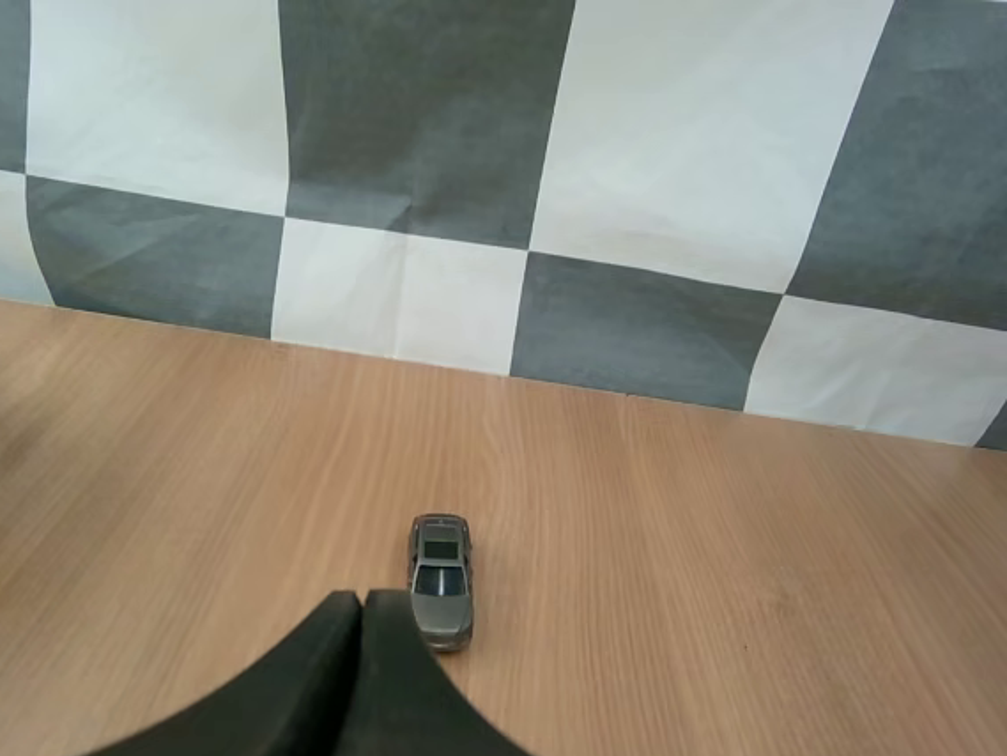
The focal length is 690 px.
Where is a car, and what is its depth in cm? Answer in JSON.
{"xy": [438, 576], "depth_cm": 27.1}
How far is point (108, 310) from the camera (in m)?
0.45
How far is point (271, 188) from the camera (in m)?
0.43
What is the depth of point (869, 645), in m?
0.30
